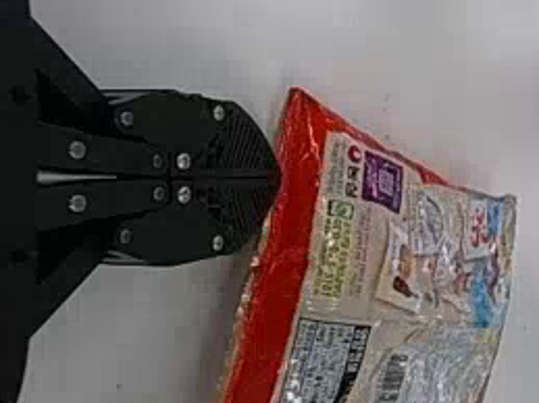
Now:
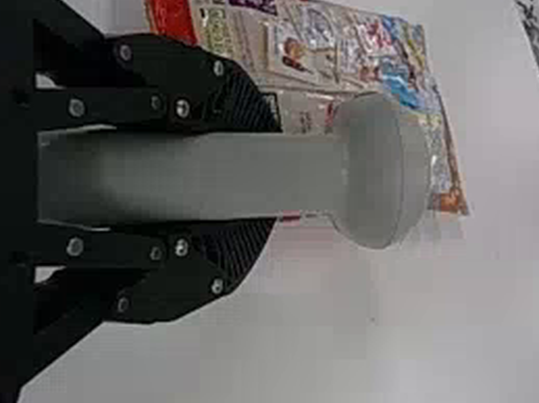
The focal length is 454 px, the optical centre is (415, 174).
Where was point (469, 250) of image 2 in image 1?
[495, 362]
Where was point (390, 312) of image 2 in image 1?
out of view
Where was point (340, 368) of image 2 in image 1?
out of view
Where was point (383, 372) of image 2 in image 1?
out of view
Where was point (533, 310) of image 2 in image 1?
[527, 391]
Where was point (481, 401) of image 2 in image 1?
out of view
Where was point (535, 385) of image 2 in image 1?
out of view
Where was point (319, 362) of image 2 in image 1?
out of view
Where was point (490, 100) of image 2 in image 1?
out of view
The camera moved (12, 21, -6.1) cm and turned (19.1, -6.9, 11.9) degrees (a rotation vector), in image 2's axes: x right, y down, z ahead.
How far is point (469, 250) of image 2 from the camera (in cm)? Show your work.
In image 1: (495, 362)
Lens distortion: small
Without the rotation = (495, 362) rotated by (-19.1, 6.9, -11.9) degrees = (645, 553)
Parallax in y = 553 − 250 = 303 px
Pixels from centre = 553 − 174 = 379 px
Depth = (focal length × move down − pixels from centre × move ahead) / parallax = (454 × 21 − 379 × (-6.1)) / 303 = (9534 − (-2311.9)) / 303 = 11845.9 / 303 = 39.1 cm
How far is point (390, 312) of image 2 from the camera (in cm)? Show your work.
In image 1: out of view, so can't triangulate
Depth by eye ≈ 30.9 cm
